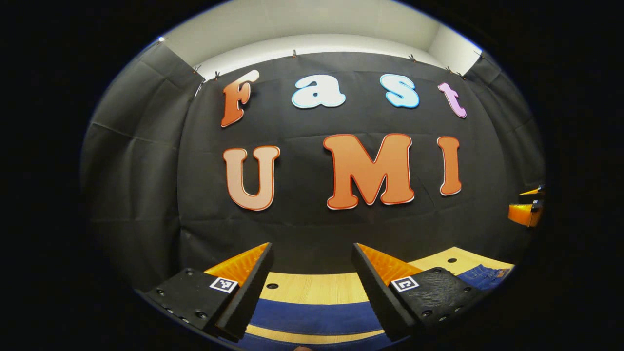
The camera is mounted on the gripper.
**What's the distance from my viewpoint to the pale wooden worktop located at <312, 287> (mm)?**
530 mm

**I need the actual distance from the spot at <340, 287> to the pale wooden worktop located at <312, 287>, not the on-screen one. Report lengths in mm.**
122 mm

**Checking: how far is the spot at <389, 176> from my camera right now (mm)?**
551 mm

